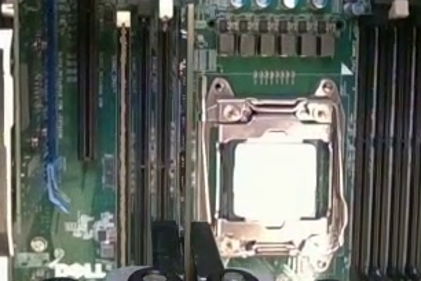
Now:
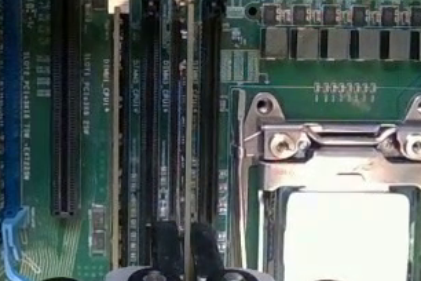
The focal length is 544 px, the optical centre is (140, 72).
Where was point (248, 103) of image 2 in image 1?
[209, 85]
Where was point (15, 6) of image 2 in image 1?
[53, 21]
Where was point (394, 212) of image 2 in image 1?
[305, 156]
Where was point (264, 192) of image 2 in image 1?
[220, 144]
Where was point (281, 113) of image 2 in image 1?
[231, 91]
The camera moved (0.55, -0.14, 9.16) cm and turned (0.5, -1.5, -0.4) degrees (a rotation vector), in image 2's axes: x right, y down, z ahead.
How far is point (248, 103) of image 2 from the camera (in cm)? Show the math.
Match in image 1: (209, 85)
Lens distortion: small
Corrected for the turn = (209, 85) rotated by (-0.5, 1.5, 0.4) degrees = (223, 90)
Shift in x = 223 − 248 = -25 px
Pixels from centre = 223 − 140 = 83 px
Depth = (focal length × move right − pixels from centre × move ahead) ÷ shift = (544 × 0.55 − 83 × 9.16) ÷ (-25) = (299.2 − 760.28) ÷ (-25) = -461.08 ÷ (-25) = 18.4 cm
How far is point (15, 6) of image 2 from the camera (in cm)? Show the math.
Match in image 1: (53, 21)
Lens distortion: small
Corrected for the turn = (53, 21) rotated by (-0.5, 1.5, 0.4) degrees = (68, 25)
Shift in x = 68 − 15 = 53 px
Pixels from centre = 68 − 140 = -72 px
Depth = (focal length × move right − pixels from centre × move ahead) ÷ shift = (544 × 0.55 − (-72) × 9.16) ÷ 53 = (299.2 − (-659.52)) ÷ 53 = 958.72 ÷ 53 = 18.1 cm
